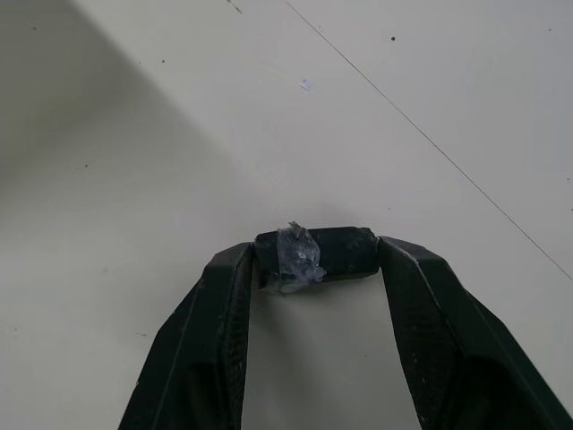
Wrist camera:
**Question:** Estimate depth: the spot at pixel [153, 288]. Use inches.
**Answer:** 3.9 in

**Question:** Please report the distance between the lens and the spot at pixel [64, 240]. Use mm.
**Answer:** 101 mm

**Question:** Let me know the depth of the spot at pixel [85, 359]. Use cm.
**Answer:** 9.2 cm

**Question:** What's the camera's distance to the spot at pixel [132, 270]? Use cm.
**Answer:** 10.1 cm

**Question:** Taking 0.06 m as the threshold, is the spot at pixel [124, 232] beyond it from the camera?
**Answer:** Yes

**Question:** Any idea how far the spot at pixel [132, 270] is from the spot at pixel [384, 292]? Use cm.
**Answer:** 7.5 cm

